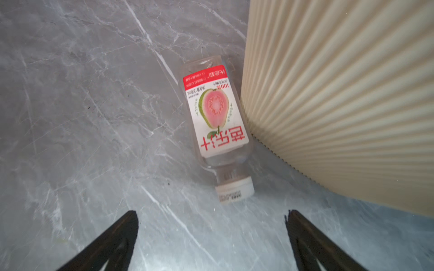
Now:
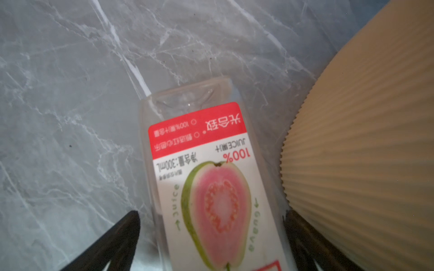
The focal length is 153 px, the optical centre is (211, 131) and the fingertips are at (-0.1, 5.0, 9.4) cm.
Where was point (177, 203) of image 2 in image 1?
[196, 106]
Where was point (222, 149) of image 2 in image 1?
[216, 84]
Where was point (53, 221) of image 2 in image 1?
[122, 130]
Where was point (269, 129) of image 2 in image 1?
[235, 82]
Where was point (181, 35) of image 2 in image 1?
[185, 36]
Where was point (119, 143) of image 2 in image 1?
[152, 94]
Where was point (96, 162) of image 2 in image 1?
[141, 103]
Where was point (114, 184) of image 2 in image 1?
[150, 113]
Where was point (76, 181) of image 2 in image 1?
[131, 112]
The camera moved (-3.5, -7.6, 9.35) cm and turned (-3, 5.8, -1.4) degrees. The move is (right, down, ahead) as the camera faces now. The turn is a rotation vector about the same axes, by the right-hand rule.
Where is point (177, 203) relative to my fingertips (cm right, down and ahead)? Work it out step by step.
Match in image 1: (196, 106)
Lens distortion: small, but non-square pixels can throw off triangulation
Depth ~ 7.3 cm
Right of the camera ~ -1.6 cm
Down from the camera ~ 3.3 cm
From the fingertips = (right, down, depth) - fingertips = (-1.6, 3.3, 7.3) - (-0.1, 5.0, 9.4) = (-1.5, -1.7, -2.1) cm
Would closing now pinch that exact spot? no
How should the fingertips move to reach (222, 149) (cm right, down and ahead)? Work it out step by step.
Match in image 1: (216, 84)
Lens distortion: small, but non-square pixels can throw off triangulation
Depth ~ 7.8 cm
Right of the camera = (x - centre x) * depth / focal length = (222 - 211) * 7.8 / 153 = 0.6 cm
Down from the camera = (y - centre y) * depth / focal length = (149 - 131) * 7.8 / 153 = 0.9 cm
From the fingertips = (right, down, depth) - fingertips = (0.6, 0.9, 7.8) - (-0.1, 5.0, 9.4) = (0.7, -4.1, -1.6) cm
Would closing now pinch that exact spot? no
